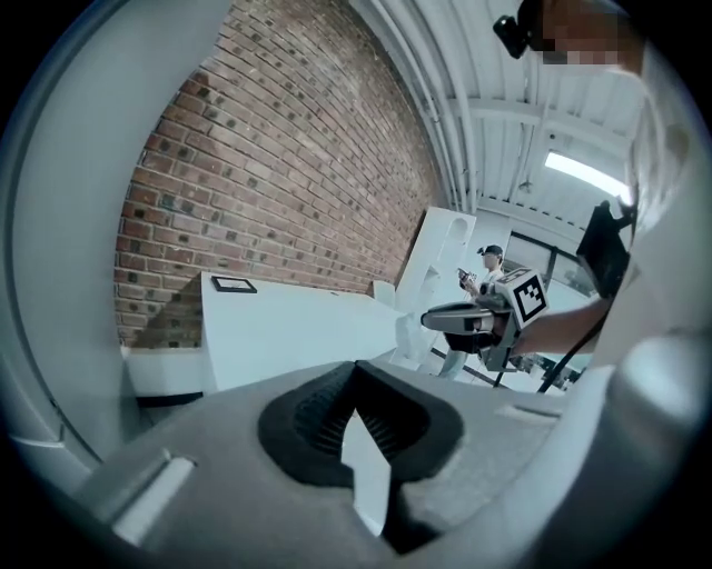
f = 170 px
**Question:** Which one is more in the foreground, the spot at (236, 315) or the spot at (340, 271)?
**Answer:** the spot at (236, 315)

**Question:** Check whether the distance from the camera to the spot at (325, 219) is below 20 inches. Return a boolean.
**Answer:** false

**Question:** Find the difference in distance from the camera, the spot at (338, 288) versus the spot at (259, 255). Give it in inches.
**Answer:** roughly 20.4 inches

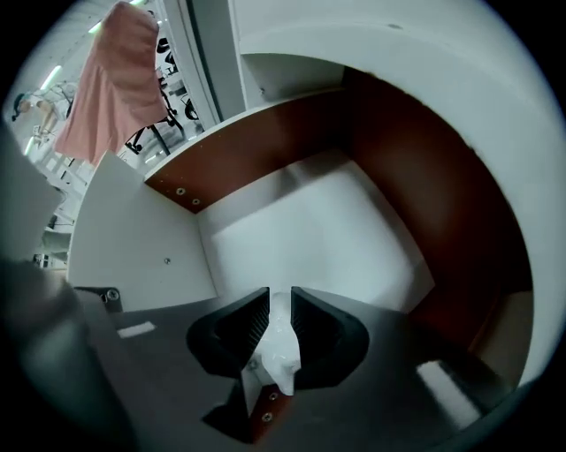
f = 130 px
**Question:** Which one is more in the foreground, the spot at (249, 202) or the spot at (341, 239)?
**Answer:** the spot at (341, 239)

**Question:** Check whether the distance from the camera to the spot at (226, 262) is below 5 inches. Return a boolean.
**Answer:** false

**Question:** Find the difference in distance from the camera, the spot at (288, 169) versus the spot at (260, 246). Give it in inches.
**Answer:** roughly 1.2 inches

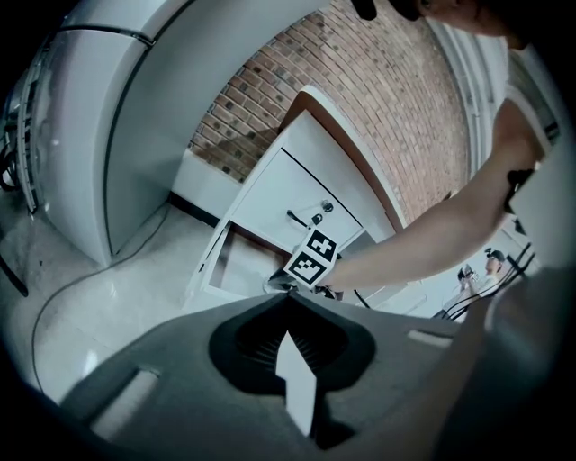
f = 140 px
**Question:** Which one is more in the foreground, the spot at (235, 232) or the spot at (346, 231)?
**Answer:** the spot at (346, 231)

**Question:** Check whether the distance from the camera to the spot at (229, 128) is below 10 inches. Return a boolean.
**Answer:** false

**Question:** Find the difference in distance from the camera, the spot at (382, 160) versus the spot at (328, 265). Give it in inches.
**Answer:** roughly 22.2 inches

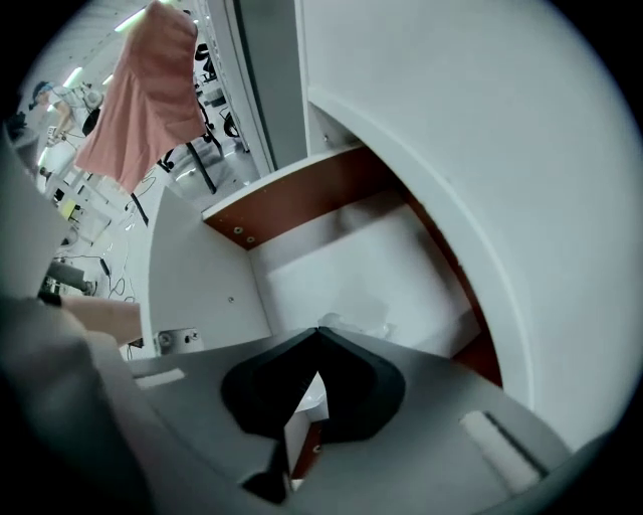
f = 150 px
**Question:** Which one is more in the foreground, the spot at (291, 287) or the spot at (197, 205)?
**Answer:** the spot at (291, 287)

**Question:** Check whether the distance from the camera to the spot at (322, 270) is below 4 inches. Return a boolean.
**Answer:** false

